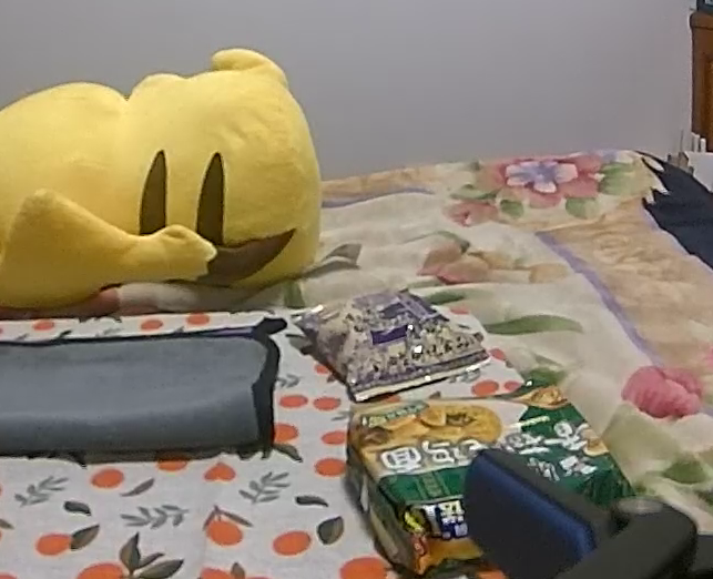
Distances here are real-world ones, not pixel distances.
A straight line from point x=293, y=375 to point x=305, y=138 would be thirty centimetres long.
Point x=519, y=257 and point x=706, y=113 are one hundred twenty-eight centimetres apart.
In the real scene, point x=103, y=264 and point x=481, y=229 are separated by forty-nine centimetres, point to point.
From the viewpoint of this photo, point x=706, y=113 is one hundred ninety-two centimetres away.
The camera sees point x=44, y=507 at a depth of forty-five centimetres.
